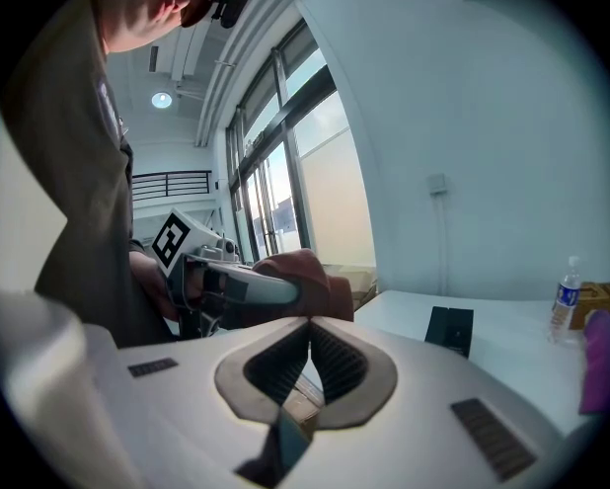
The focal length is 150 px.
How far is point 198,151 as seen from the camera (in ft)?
11.07

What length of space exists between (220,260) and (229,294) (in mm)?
50

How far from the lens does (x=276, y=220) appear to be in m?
2.05

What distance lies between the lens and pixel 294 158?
154.3 centimetres

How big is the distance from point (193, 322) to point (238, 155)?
3.46 metres

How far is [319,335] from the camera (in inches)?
3.50

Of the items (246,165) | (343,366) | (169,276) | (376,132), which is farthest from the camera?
(246,165)

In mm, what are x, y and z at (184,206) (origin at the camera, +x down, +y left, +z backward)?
(-1003, 3233, -3292)

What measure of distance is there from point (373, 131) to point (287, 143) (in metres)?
1.17

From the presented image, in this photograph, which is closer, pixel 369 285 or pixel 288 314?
pixel 288 314

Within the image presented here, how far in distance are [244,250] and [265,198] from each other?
1.66 metres

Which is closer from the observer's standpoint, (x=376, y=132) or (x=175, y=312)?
(x=175, y=312)

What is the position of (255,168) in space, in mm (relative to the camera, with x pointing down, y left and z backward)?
(-1233, 808, -2199)

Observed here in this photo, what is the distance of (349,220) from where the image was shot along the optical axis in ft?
4.03

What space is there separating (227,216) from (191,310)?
366.1 cm

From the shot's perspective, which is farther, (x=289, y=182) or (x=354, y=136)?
(x=289, y=182)

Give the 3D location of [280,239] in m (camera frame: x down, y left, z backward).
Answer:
(-0.069, 0.341, -2.081)

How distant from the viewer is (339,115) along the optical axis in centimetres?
107.6

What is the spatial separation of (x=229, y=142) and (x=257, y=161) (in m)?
2.00

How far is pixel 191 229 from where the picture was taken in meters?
0.13

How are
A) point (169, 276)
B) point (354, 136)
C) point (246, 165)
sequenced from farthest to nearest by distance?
point (246, 165) > point (354, 136) > point (169, 276)

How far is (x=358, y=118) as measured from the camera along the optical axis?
2.252 ft

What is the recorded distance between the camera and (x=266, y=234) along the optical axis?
2.25m
